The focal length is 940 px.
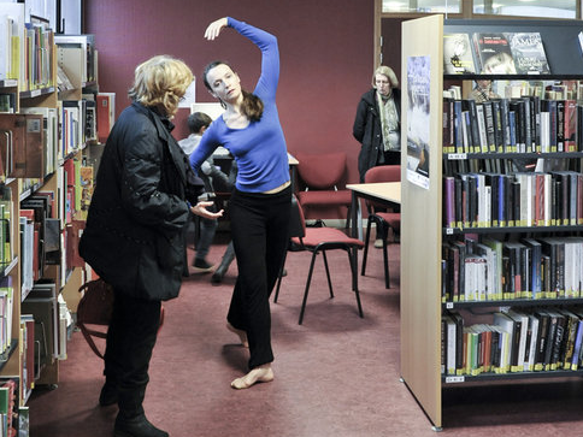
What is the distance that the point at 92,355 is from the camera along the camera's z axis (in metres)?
5.28

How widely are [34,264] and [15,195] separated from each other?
0.59m

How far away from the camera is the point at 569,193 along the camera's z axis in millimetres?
4230

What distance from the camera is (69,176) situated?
5.40 metres

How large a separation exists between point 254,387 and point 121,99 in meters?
5.35

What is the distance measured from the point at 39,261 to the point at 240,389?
47.1 inches

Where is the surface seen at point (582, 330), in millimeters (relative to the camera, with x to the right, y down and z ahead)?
(1348, 519, 4331)

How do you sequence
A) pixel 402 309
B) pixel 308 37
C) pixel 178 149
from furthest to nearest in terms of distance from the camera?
pixel 308 37 → pixel 402 309 → pixel 178 149

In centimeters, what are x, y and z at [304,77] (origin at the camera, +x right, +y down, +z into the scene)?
(13, -147, 978)

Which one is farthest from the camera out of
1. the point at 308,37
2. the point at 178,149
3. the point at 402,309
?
the point at 308,37

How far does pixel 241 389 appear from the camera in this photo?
4.71 meters

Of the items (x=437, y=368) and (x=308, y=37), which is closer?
(x=437, y=368)

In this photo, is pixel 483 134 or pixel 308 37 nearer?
pixel 483 134

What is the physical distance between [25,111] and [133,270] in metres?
1.08

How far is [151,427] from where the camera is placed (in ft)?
13.1

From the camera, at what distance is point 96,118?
7070mm

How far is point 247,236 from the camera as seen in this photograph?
4.64 metres

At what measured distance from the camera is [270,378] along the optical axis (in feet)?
15.8

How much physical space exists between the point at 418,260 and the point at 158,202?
1.37 metres

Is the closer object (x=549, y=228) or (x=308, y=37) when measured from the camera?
(x=549, y=228)

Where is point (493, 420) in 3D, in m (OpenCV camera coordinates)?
(0.92, 0.93, 4.28)

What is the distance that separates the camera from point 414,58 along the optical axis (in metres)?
4.31

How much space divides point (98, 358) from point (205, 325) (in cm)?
93
